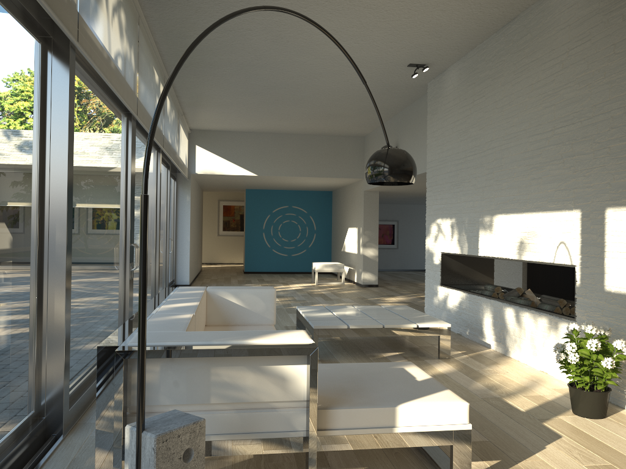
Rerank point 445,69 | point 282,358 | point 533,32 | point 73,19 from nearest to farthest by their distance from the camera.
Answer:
1. point 282,358
2. point 73,19
3. point 533,32
4. point 445,69

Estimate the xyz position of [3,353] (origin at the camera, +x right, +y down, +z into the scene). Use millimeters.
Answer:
(-1371, 560, 2400)

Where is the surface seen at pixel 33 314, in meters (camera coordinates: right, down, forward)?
(-1.43, 0.44, 2.77)

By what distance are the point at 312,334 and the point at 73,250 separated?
2185 millimetres

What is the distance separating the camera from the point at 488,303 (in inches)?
208

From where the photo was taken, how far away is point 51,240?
2.85 m

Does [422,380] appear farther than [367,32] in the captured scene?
No

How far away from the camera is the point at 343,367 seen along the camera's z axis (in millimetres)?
2921

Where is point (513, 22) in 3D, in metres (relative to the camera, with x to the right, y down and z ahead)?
(1.81, -1.85, 4.89)

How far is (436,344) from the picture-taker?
17.6 feet

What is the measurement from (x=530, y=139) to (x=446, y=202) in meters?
1.85

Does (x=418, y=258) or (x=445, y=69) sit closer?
(x=445, y=69)

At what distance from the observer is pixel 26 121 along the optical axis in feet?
8.63

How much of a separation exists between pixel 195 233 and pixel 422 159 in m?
6.15

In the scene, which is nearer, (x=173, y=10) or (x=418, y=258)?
(x=173, y=10)

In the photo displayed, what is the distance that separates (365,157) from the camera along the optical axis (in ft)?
35.6

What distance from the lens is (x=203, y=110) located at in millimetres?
8811

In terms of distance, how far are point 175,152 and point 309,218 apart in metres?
6.53

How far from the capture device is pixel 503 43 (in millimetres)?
5068

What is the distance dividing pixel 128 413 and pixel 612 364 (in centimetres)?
265

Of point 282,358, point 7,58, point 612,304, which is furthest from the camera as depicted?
point 612,304

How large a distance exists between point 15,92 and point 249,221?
37.9 ft

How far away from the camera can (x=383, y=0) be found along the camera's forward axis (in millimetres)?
4551
